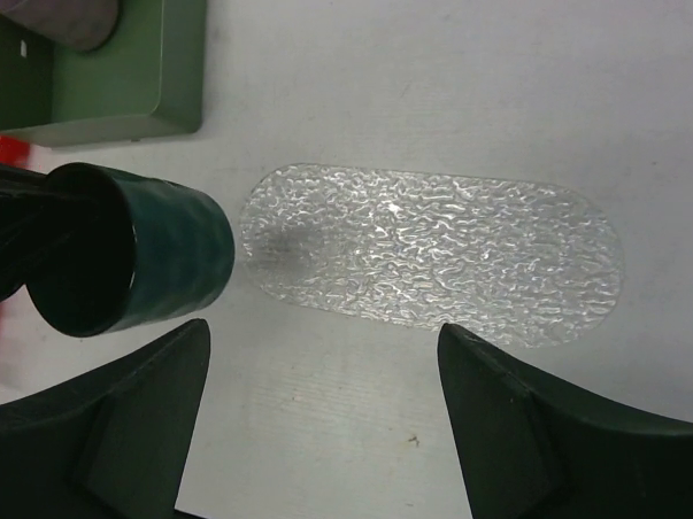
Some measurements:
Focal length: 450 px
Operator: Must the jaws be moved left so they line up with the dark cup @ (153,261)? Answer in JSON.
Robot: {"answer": true}
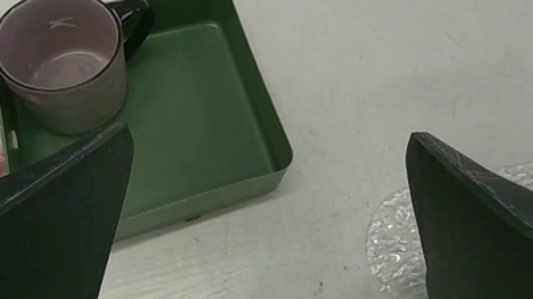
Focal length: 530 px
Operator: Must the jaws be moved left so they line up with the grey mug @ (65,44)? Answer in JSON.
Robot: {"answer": true}
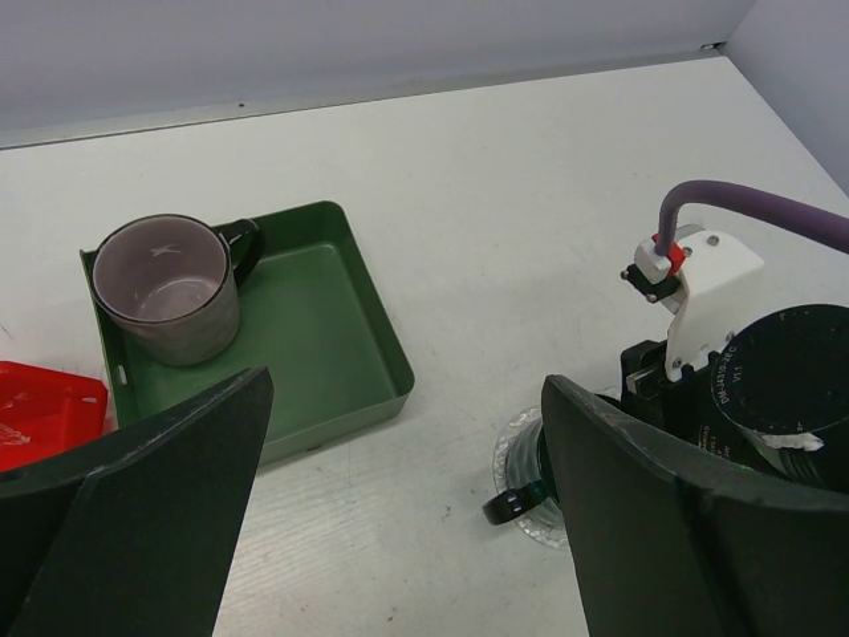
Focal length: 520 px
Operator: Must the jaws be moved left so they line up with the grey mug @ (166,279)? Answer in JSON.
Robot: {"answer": true}
